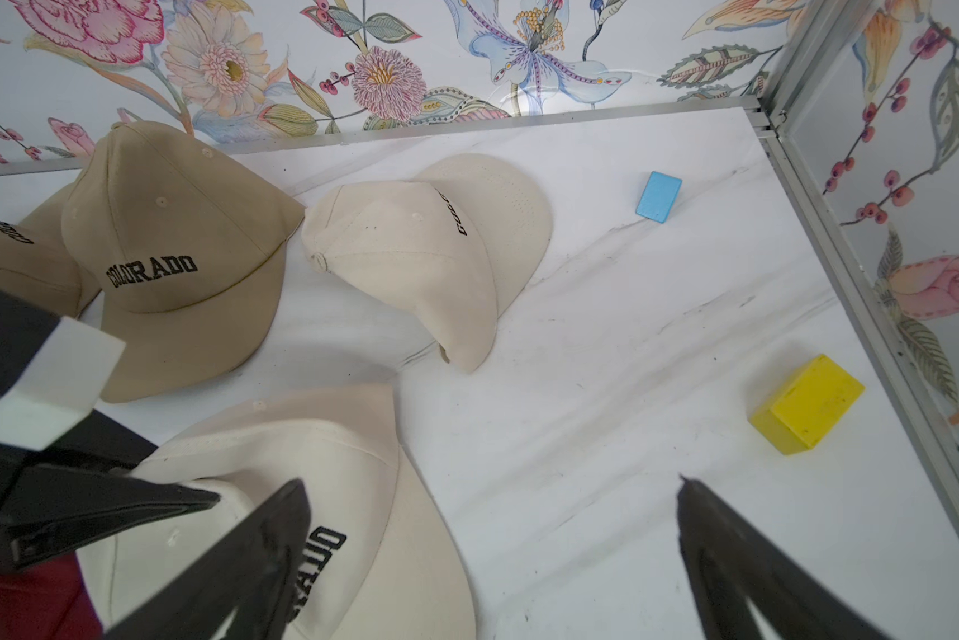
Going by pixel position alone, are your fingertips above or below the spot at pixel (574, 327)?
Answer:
Below.
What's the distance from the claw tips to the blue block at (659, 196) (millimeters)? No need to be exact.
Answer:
Around 334mm.
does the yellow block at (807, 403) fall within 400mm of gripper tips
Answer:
Yes.
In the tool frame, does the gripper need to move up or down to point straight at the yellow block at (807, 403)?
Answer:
Down.
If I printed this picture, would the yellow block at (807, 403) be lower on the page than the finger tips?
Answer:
No.
